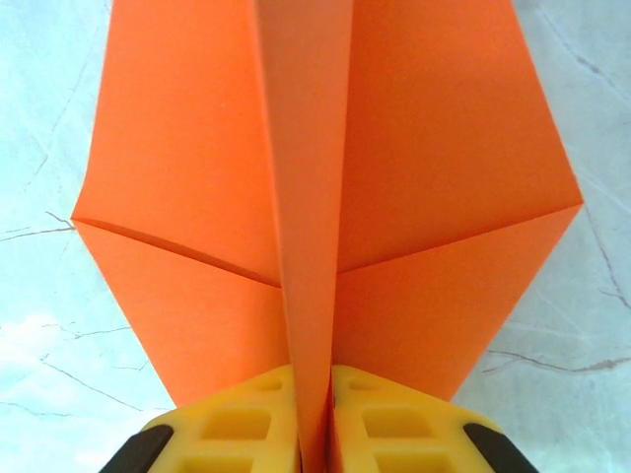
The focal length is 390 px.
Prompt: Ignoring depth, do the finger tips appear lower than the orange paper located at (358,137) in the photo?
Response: Yes.

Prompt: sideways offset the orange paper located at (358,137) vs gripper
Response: 0.8cm right.

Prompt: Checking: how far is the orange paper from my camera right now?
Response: Around 7.6cm.

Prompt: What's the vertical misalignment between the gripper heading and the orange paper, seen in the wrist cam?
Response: 5.7cm up.

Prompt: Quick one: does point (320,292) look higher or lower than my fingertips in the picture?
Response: Higher.

